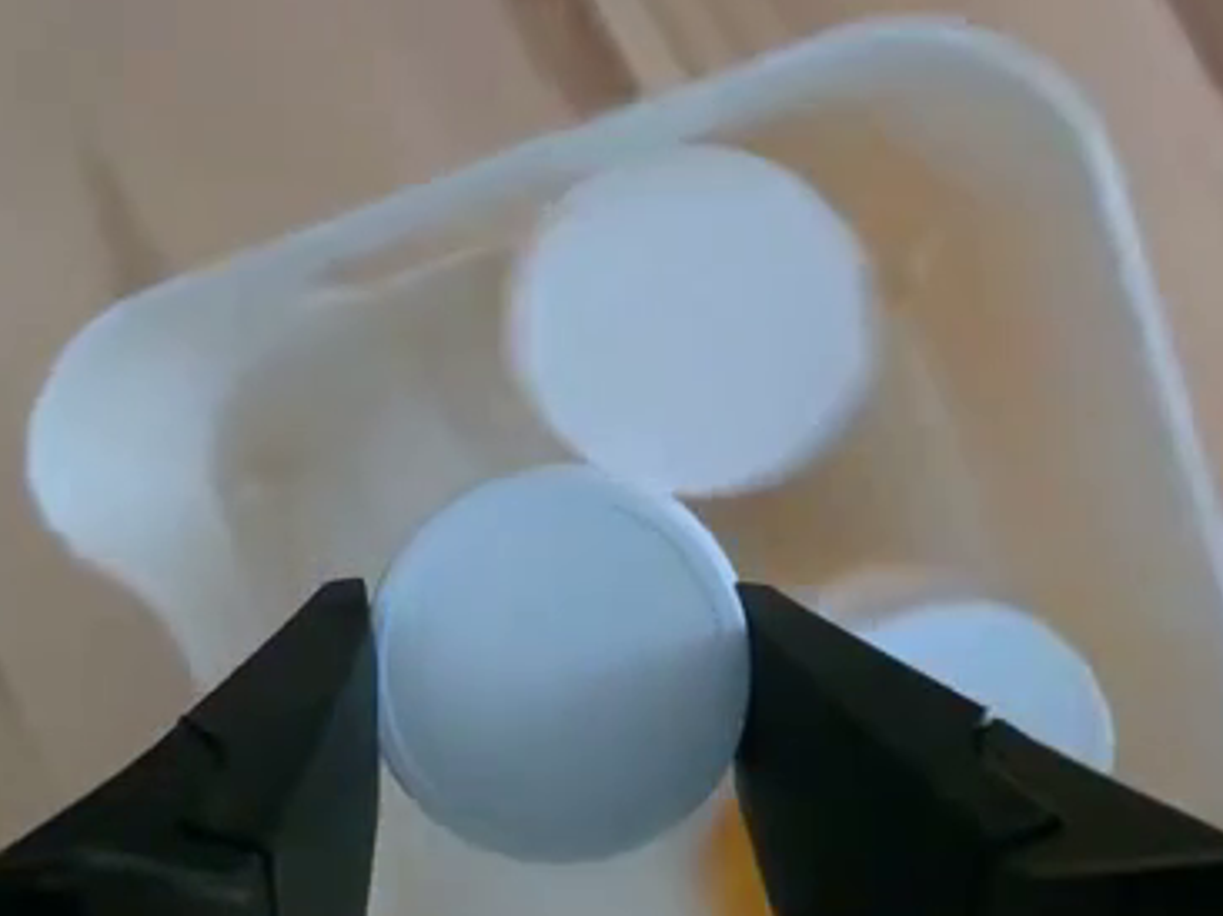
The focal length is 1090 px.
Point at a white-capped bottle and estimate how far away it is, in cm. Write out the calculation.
Position in the image: (559, 660)
Edges: (555, 466), (570, 860)
Size in pixels = √((570 - 555)² + (860 - 466)²) = 394 px
Real size ≈ 3.4 cm
Distance = focal length × real size / size in pixels = 1090 × 3.4 / 394 = 9.4 cm
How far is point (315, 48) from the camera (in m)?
0.219
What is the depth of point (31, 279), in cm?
23.1
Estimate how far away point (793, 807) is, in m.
0.084
